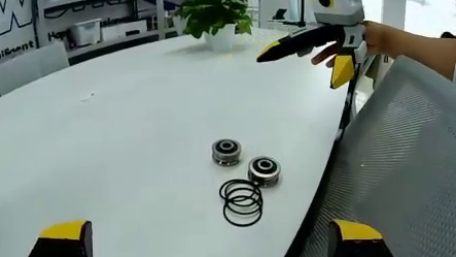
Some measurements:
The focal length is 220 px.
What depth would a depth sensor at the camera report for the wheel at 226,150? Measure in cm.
29.8

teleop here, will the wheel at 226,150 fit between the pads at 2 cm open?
nope

